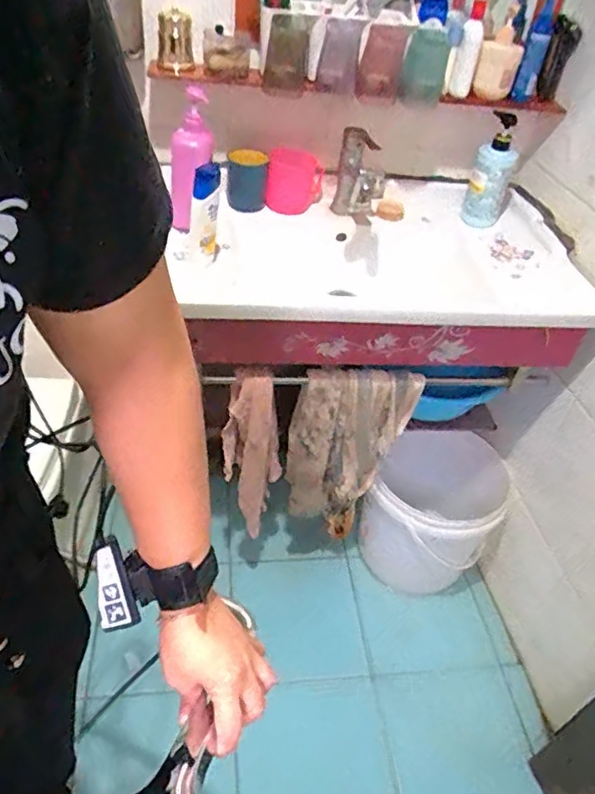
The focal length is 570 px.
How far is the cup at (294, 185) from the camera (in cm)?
113.6
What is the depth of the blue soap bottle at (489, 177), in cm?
114.7
